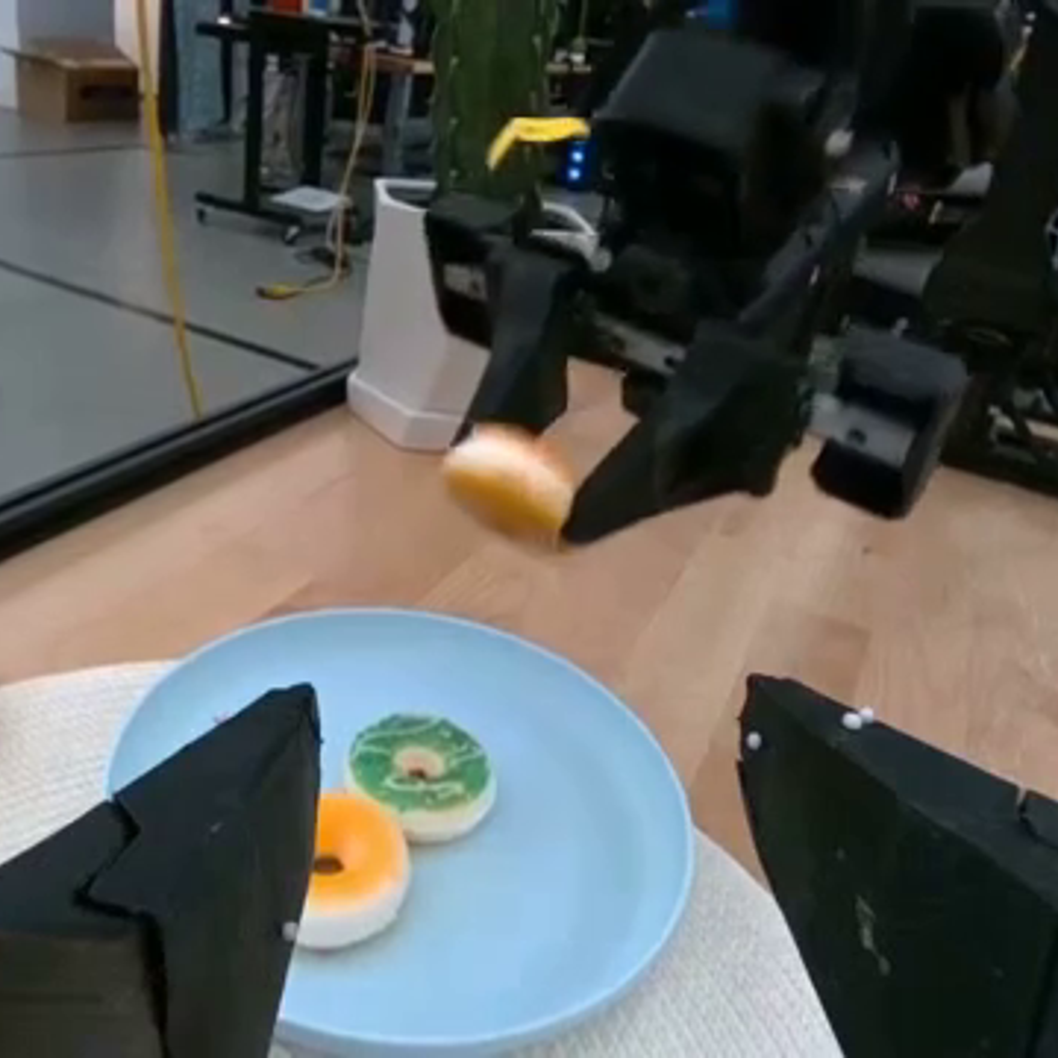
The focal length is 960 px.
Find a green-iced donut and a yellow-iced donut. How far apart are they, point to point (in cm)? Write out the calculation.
Green-iced donut: pixel (415, 759), depth: about 32.1 cm
Yellow-iced donut: pixel (357, 877), depth: about 27.3 cm
Difference across the image: about 2.8 cm
Depth difference = 32.1 - 27.3 = 4.8 cm
Distance = sqrt(difference across the image^2 + depth difference^2) = sqrt(2.8^2 + 4.8^2) = 5.6 cm
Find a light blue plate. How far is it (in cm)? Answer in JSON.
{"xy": [548, 900], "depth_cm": 29.6}
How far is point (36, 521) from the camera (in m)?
0.44
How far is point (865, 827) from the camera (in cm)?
7.9
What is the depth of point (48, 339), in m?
2.94
